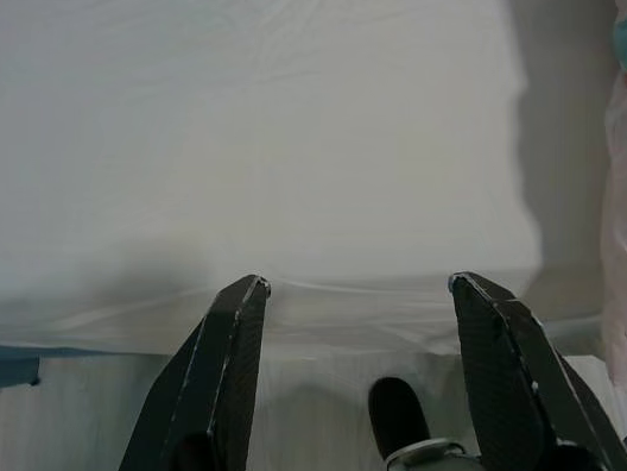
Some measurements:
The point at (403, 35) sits 26.8 cm from the camera.
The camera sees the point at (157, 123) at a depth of 28.3 cm.
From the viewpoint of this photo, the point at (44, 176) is 29.3 cm away.
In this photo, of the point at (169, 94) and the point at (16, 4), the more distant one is the point at (16, 4).
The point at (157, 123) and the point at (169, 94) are 1.9 cm apart.
